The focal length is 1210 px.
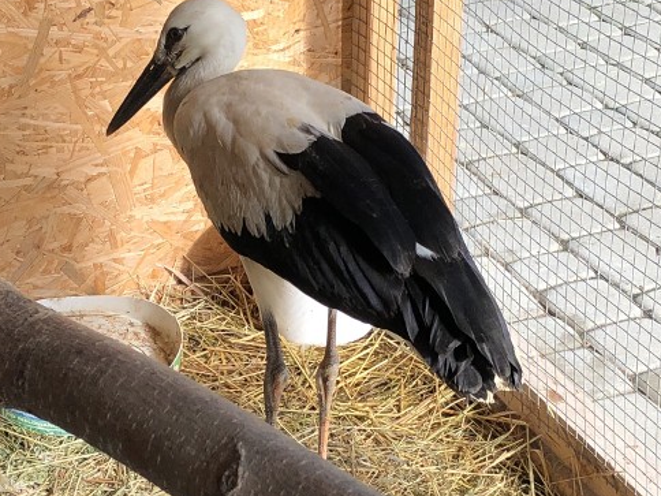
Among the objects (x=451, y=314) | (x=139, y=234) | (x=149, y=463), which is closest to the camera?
(x=149, y=463)

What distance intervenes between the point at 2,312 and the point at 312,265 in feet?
4.03

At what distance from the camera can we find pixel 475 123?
4.26m

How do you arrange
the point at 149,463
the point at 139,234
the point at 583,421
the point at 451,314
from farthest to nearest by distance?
the point at 139,234
the point at 583,421
the point at 451,314
the point at 149,463

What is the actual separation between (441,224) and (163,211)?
128cm

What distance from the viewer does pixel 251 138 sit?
8.35 ft

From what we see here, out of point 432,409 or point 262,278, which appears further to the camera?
point 432,409

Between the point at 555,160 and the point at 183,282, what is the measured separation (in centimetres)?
138

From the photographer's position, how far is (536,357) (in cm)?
324

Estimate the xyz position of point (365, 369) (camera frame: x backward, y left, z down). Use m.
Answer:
(-3.41, -0.10, 0.34)

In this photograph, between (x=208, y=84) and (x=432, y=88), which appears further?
(x=432, y=88)

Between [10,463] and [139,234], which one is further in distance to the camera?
[139,234]

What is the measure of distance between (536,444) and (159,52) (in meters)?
1.36

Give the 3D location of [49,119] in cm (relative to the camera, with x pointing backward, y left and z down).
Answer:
(-325, 75, -34)

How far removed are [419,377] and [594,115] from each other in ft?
5.02

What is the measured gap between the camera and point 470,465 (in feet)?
10.0

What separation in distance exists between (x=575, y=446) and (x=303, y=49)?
1.36 metres

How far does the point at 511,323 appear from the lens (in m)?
3.39

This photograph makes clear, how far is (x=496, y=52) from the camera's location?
4.56 m

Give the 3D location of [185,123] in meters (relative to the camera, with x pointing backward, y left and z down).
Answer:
(-2.68, 0.32, -0.27)

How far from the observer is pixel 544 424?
10.1 feet

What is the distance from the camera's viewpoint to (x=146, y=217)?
351 cm

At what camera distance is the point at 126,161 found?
11.2 ft
